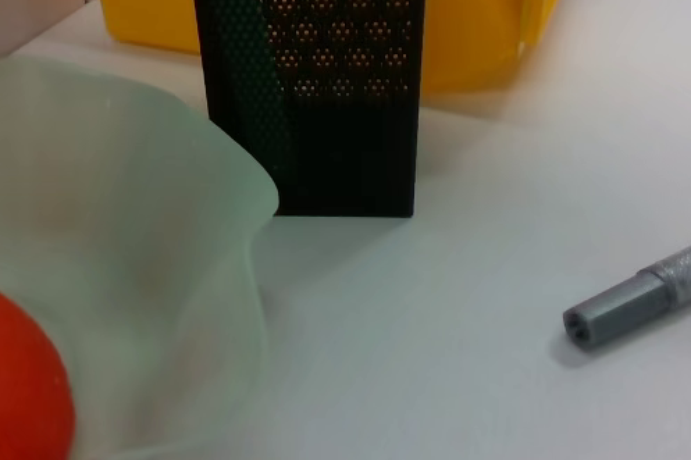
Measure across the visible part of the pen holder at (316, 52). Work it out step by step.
Actual size ≈ 7.0 cm
Edges: (200, 51), (421, 51)
Apparent size = 421 − 200 = 221 px
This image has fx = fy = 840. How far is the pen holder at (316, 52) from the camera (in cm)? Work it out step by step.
Depth = focal length × actual size / apparent size = 840 × 7.0 / 221 = 26.6 cm
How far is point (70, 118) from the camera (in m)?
0.290
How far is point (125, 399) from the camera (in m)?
0.246
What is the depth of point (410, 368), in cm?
25.1
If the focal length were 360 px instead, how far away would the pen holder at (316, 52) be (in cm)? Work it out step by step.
Depth = focal length × actual size / apparent size = 360 × 7.0 / 221 = 11.4 cm
